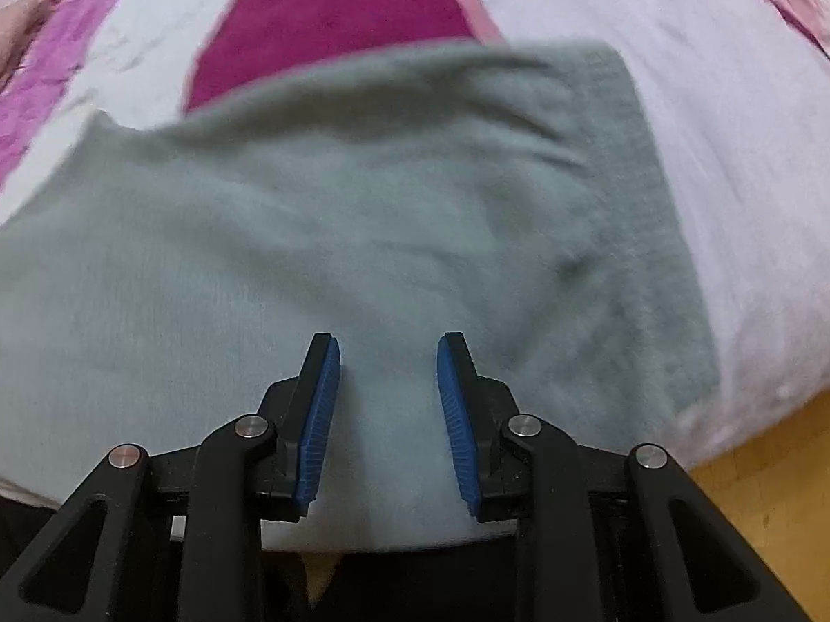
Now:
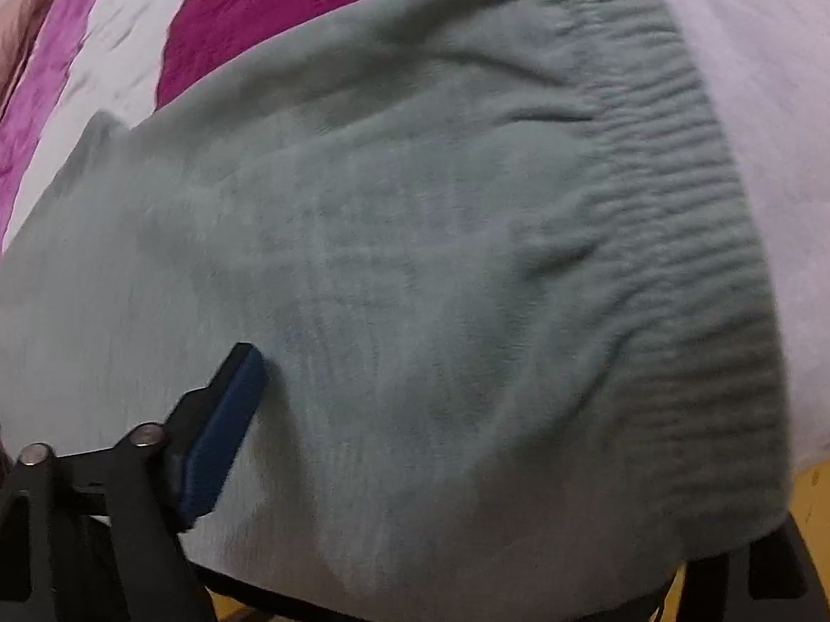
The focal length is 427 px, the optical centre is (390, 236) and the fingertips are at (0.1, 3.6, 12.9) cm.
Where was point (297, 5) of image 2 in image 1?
[326, 54]
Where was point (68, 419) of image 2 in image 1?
[56, 403]
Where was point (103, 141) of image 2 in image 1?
[122, 144]
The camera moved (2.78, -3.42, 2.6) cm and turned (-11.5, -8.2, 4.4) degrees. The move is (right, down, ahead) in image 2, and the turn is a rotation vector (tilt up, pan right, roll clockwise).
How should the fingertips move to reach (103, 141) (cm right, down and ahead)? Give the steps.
Same point in image 1: (122, 144)
Lens distortion: too large to triangulate
Depth by eye ≈ 20.2 cm
Right of the camera ≈ -16.6 cm
Down from the camera ≈ -5.5 cm
Offset = (right, down, depth) - fingertips = (-16.6, -5.5, 20.2) - (0.1, 3.6, 12.9) = (-16.7, -9.1, 7.3) cm
Between the fingers? no
